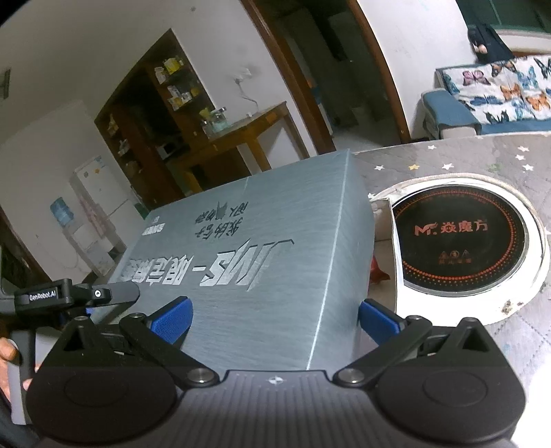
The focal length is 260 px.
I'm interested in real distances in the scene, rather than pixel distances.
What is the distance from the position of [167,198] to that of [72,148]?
74.25 inches

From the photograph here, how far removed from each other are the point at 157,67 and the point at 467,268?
10.846 feet

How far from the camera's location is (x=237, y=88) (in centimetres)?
213.6

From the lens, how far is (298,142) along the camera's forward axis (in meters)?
2.292

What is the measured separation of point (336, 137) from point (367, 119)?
555 millimetres

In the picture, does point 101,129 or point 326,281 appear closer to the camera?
point 326,281

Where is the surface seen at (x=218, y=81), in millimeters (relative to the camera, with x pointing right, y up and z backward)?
(-558, 1554, -2150)

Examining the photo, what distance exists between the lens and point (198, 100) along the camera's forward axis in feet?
8.206

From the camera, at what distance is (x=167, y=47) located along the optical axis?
2028 mm

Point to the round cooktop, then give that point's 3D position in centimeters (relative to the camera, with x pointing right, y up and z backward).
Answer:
[458,238], at (24.5, 0.0, -27.8)

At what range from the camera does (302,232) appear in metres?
0.139

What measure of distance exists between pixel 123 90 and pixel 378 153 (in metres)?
3.603

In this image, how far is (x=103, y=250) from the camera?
3188 millimetres

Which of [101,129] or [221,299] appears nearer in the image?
[221,299]

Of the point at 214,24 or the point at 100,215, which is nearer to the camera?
the point at 214,24

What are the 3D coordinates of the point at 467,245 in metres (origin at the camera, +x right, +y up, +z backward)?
(0.248, -0.009, -0.263)

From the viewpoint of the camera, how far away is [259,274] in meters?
0.136

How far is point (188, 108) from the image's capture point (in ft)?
8.704
